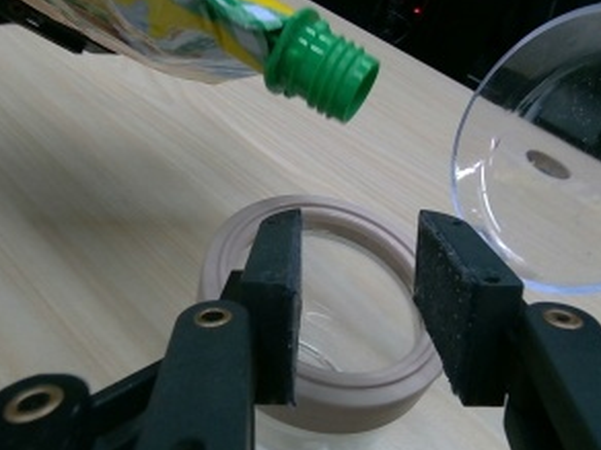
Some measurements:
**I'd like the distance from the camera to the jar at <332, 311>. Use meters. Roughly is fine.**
Close to 0.25 meters.

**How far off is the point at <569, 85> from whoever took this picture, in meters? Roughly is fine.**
Somewhere near 0.14 meters.

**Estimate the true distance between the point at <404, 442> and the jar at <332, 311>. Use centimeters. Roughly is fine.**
That's roughly 8 centimeters.

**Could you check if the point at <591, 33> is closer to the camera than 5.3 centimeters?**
nope

